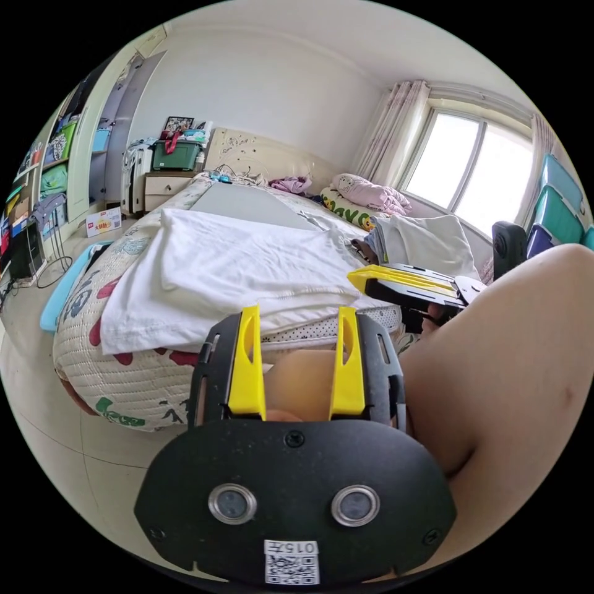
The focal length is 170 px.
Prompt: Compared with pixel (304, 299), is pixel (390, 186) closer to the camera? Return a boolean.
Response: false

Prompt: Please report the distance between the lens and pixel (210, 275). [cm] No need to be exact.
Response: 21cm

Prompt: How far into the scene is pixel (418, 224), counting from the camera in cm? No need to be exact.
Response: 45cm

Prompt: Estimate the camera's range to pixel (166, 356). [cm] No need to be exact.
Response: 15cm

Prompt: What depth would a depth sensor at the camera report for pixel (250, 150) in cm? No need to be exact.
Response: 157cm

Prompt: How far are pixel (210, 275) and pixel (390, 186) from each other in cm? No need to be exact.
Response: 232cm

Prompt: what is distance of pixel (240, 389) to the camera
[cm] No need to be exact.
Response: 7cm

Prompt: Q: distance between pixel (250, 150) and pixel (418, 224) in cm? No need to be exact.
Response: 215cm

